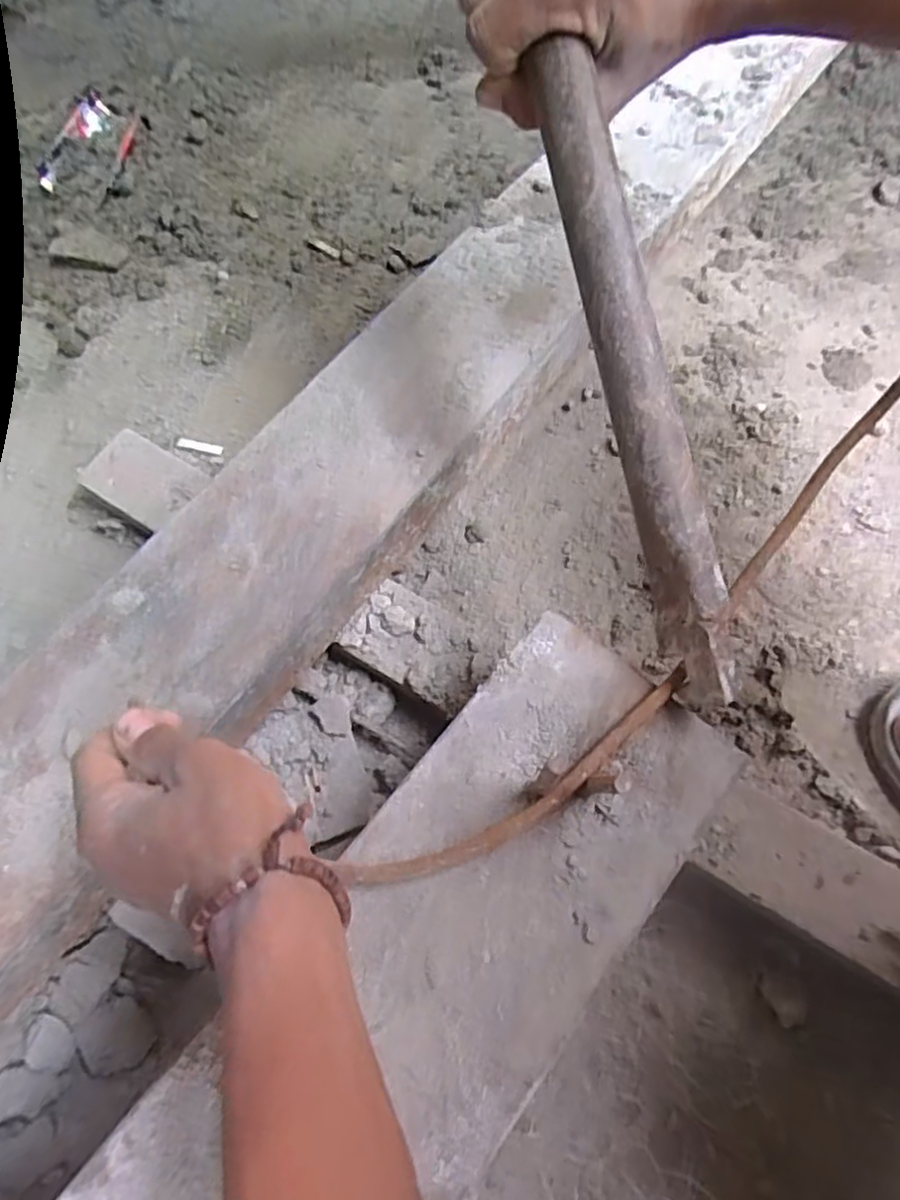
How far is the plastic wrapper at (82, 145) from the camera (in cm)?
67.7
